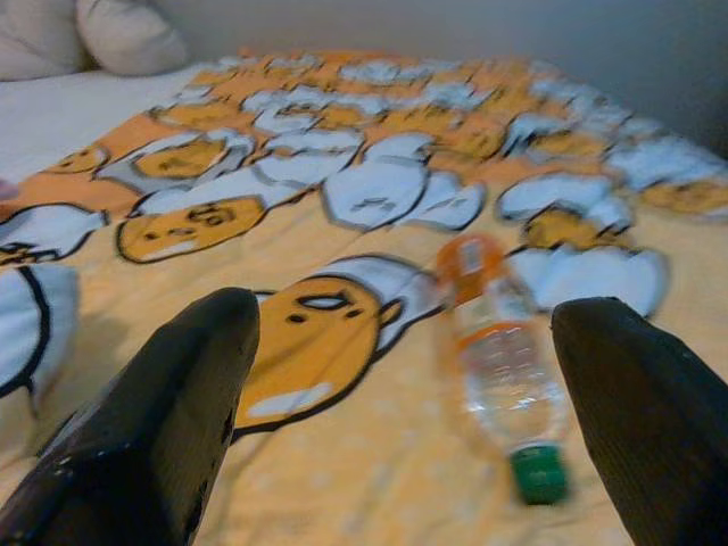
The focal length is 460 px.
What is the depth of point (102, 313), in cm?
33.5
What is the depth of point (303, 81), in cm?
90.9
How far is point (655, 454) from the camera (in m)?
0.067
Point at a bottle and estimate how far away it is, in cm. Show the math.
Location: (514, 398)
Edges: (455, 239), (551, 503)
Span in pixels = √((551 - 455)² + (503 - 239)²) = 281 px
Physical span ≈ 18.1 cm
Distance from the camera = focal length × physical span / span in pixels = 460 × 18.1 / 281 = 29.6 cm
